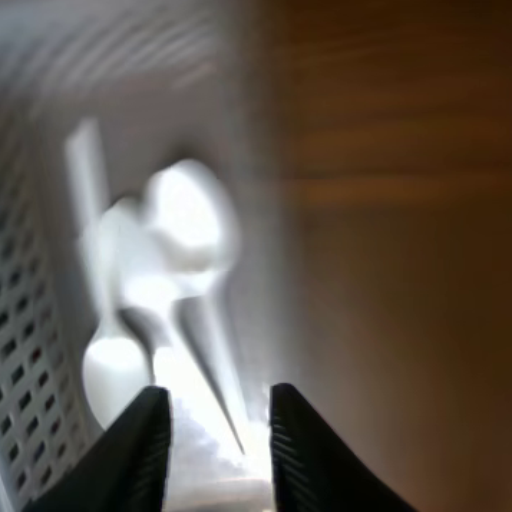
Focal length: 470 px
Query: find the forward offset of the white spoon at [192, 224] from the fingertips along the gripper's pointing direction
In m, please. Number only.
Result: 0.164
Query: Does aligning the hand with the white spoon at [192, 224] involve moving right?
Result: no
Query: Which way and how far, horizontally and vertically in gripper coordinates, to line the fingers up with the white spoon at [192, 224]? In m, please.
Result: left: 0.011, down: 0.020
